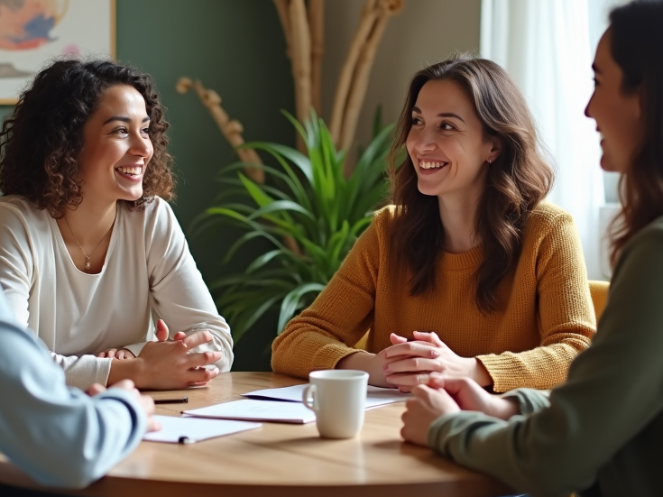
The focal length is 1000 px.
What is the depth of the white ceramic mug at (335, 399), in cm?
142.8
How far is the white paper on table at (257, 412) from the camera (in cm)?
162.2
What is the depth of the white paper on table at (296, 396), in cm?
178.9
